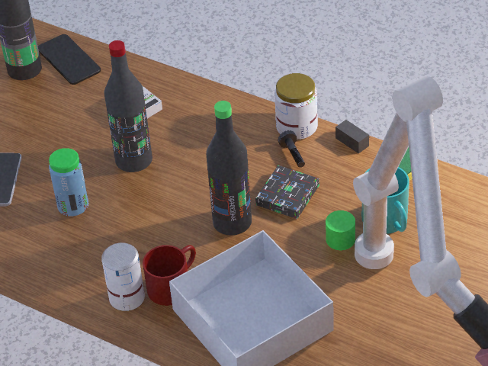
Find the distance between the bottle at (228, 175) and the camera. about 257 cm
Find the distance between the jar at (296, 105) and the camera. about 279 cm
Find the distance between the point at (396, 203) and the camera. about 261 cm
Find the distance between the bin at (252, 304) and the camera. about 256 cm
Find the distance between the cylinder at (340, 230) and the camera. about 261 cm
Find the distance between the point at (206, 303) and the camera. about 257 cm
